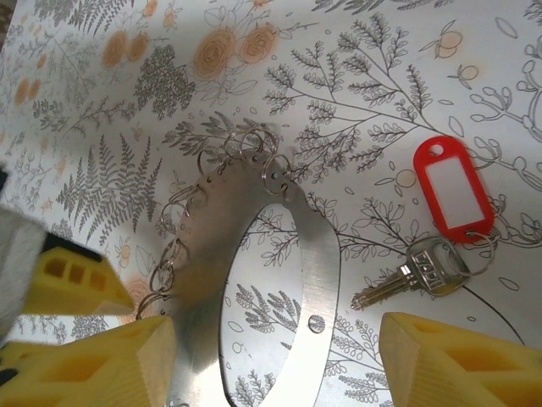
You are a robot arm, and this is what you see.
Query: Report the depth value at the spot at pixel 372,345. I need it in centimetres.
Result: 14.9 centimetres
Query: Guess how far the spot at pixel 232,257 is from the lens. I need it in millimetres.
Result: 199 millimetres
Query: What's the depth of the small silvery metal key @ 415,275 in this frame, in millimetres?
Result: 144 millimetres
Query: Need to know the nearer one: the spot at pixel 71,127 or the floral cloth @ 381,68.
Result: the floral cloth @ 381,68
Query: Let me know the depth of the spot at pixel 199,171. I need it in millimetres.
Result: 229 millimetres
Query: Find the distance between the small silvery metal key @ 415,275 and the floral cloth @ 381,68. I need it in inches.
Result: 4.2 inches
